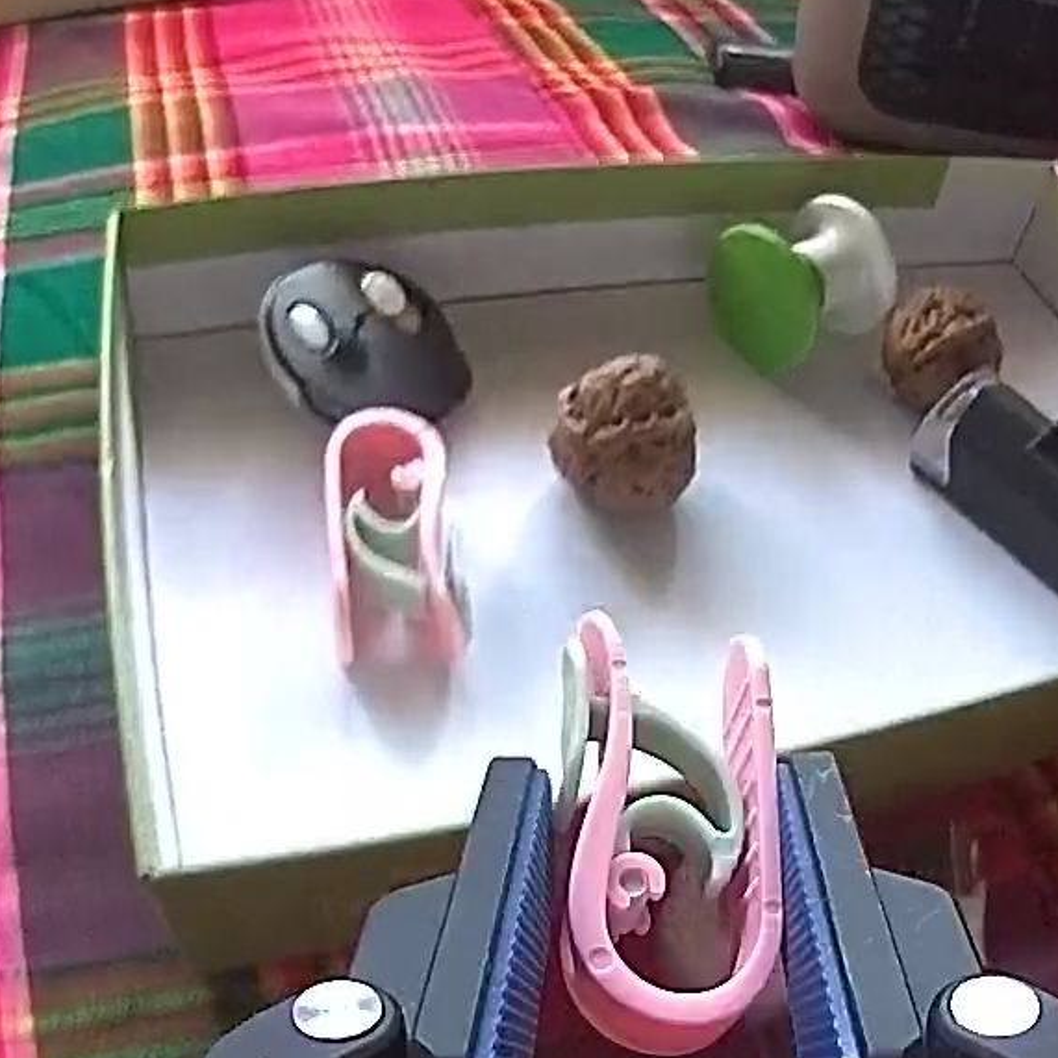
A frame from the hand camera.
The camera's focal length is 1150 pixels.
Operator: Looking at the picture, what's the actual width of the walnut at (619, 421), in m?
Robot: 0.027 m.
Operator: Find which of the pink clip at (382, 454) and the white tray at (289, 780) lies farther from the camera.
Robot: The pink clip.
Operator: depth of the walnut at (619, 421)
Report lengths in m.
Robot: 0.205 m.
